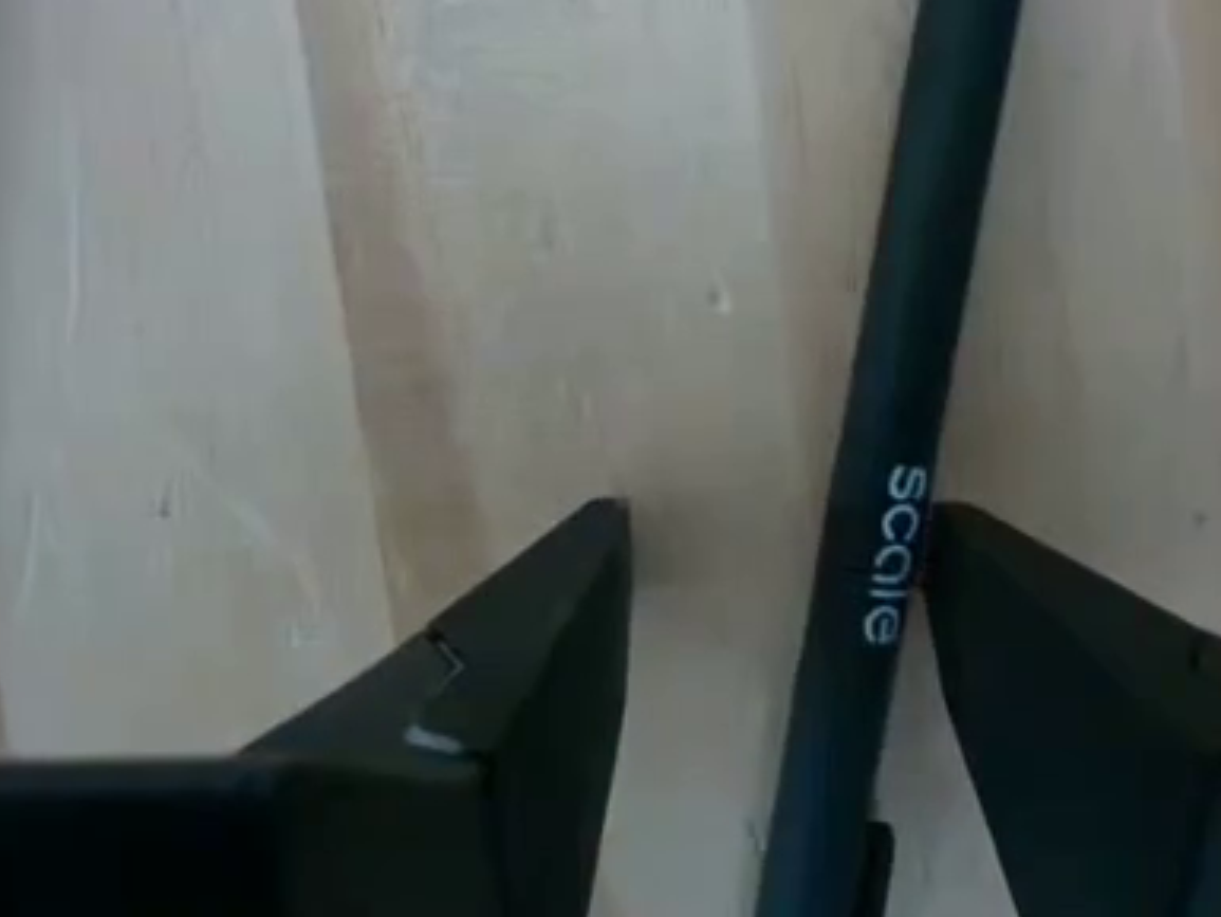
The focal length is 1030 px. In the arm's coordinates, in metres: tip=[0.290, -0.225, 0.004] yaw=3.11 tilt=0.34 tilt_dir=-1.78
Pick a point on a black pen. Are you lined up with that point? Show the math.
Black pen: pixel (829, 848)
Going straight down, the gripper lands at: (779, 539)
Gap right in the picture: about 0.005 m
Gap up in the picture: about -0.032 m
Picture right, in the arm's axes = (cos(yaw), sin(yaw)) = (cos(3.11), sin(3.11)) = (-1.000, 0.032)
Picture up, in the arm's axes = (-sin(yaw), cos(yaw)) = (-0.032, -1.000)
Move = gap right * picture right + gap up * picture up = 0.005 * (-1.000, 0.032) + (-0.032) * (-0.032, -1.000) = (-0.004, 0.032) m
New position = tip + move = (0.290, -0.225) + (-0.004, 0.032) = (0.286, -0.193) m
Length of the move = sqrt((-0.004)^2 + 0.032^2) = 0.032 m
Lined up (within 0.02 m)? 0.032 >= 0.02, so no
